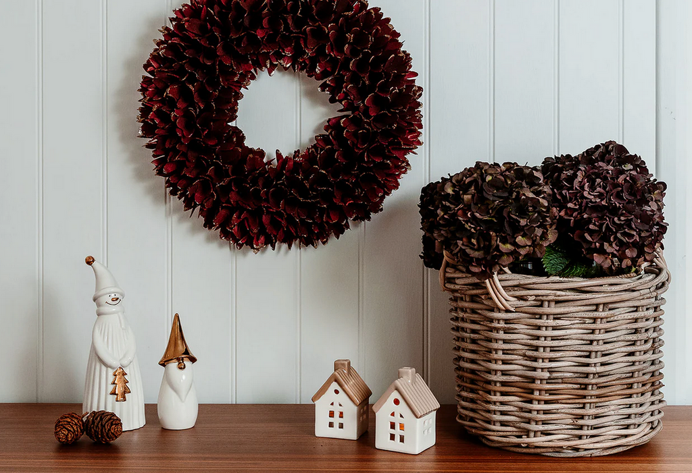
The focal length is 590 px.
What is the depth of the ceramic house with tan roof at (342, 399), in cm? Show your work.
Edge pixels: (341, 359), (341, 438)
Actual size ~ 12.2 cm
Size in the image = 438 - 359 = 79 px
Depth = focal length * actual size / size in the image = 590 * 12.2 / 79 = 91.1 cm
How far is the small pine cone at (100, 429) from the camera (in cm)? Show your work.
Edge pixels: (84, 427), (122, 427)
Actual size ~ 5.6 cm
Size in the image = 122 - 84 = 38 px
Depth = focal length * actual size / size in the image = 590 * 5.6 / 38 = 86.9 cm
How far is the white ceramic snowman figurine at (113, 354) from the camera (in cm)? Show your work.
Edge pixels: (91, 256), (91, 411)
Actual size ~ 24.8 cm
Size in the image = 411 - 256 = 155 px
Depth = focal length * actual size / size in the image = 590 * 24.8 / 155 = 94.4 cm
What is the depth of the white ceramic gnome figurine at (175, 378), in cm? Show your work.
Edge pixels: (176, 312), (176, 430)
Actual size ~ 18.7 cm
Size in the image = 430 - 312 = 118 px
Depth = focal length * actual size / size in the image = 590 * 18.7 / 118 = 93.5 cm
